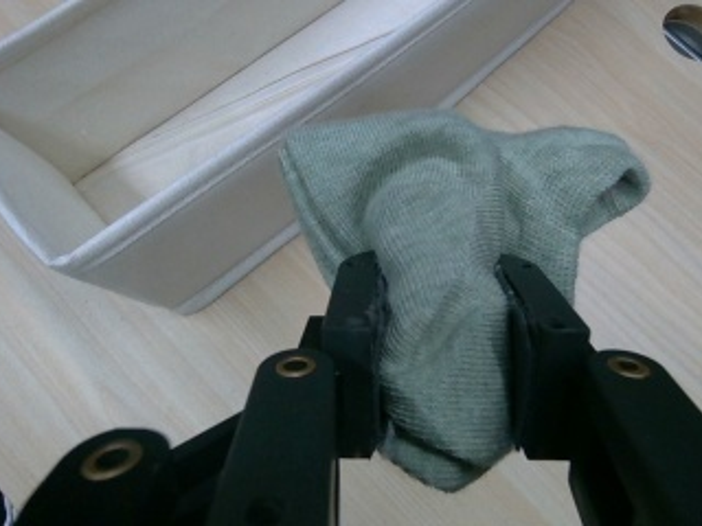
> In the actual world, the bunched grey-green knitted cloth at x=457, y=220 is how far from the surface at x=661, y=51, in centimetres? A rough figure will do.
about 34 centimetres
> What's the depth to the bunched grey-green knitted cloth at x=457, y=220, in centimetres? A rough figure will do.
about 9 centimetres
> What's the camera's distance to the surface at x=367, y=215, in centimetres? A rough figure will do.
about 11 centimetres
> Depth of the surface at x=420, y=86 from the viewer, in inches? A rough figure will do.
about 10 inches
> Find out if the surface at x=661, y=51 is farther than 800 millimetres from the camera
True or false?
false
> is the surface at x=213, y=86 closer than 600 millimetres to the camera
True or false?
true
